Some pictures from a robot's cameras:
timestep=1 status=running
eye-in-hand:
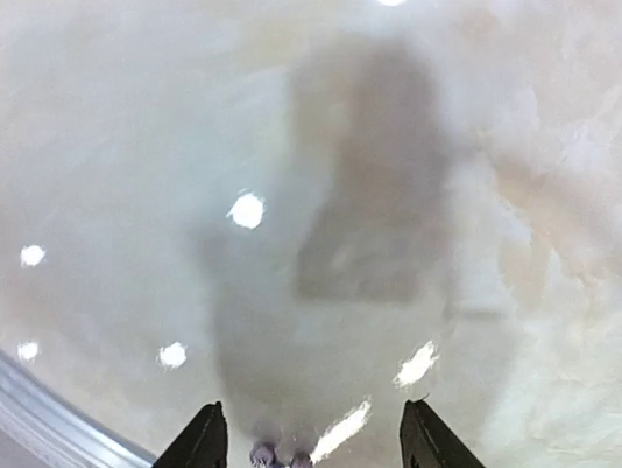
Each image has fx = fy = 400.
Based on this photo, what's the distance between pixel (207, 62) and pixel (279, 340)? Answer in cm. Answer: Somewhere around 9.5cm.
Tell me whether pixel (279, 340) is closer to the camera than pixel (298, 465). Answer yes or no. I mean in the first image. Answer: yes
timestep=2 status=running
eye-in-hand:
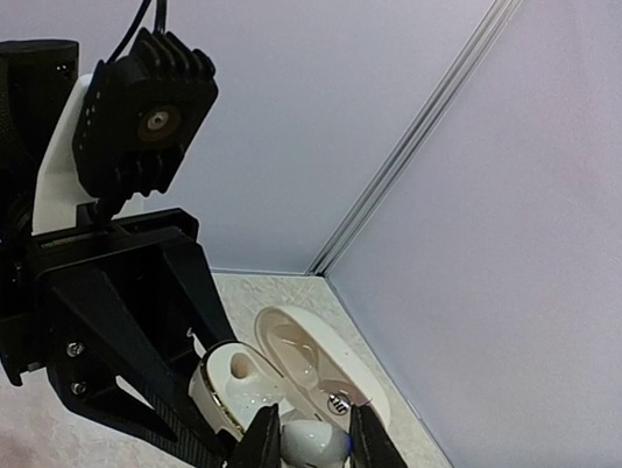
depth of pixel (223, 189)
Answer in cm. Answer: 65.6cm or so.
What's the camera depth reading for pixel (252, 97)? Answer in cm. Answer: Estimated at 56.2cm.
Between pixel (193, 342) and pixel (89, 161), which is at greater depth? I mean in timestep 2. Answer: That's pixel (193, 342).
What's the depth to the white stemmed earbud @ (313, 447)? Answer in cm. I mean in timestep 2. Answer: I'd estimate 9.0cm.
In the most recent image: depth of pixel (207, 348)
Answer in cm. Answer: I'd estimate 13.6cm.
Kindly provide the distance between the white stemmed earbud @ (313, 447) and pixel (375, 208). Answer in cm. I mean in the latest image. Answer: 77.4cm or so.
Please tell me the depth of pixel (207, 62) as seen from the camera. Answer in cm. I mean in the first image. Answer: Roughly 10.3cm.
